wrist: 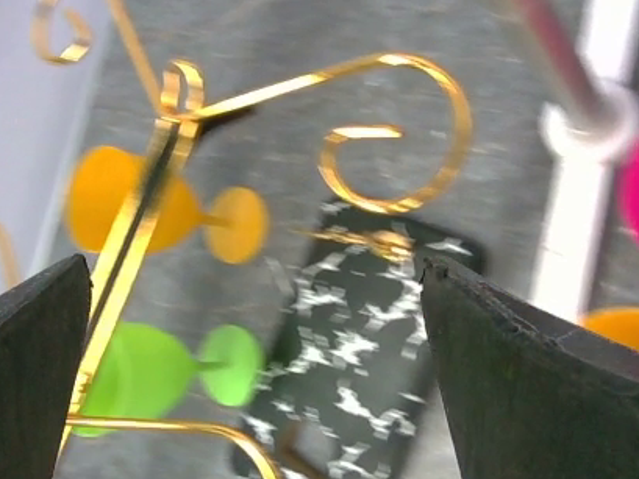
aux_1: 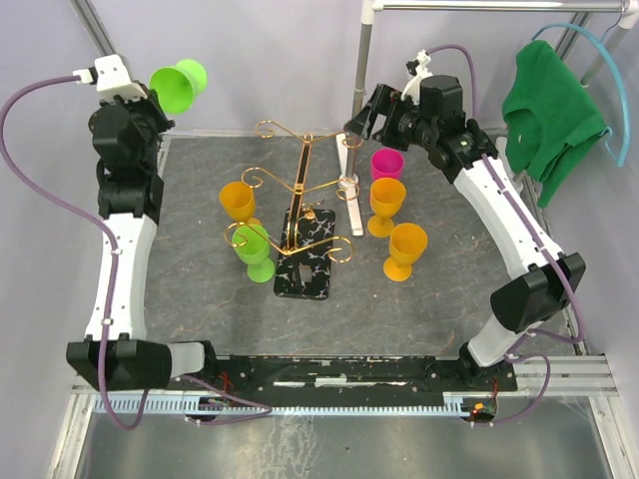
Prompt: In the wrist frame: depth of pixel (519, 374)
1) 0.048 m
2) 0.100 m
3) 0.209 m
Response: 2)

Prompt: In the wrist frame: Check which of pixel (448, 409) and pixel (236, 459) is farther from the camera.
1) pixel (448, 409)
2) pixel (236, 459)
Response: 2)

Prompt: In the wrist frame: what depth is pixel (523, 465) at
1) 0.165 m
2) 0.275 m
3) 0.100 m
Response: 3)

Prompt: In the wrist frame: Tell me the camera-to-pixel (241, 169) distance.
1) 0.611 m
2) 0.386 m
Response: 1)

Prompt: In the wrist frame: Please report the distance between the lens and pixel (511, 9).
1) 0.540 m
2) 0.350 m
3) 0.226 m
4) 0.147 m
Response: 3)

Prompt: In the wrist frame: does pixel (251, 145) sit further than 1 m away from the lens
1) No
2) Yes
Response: 1)

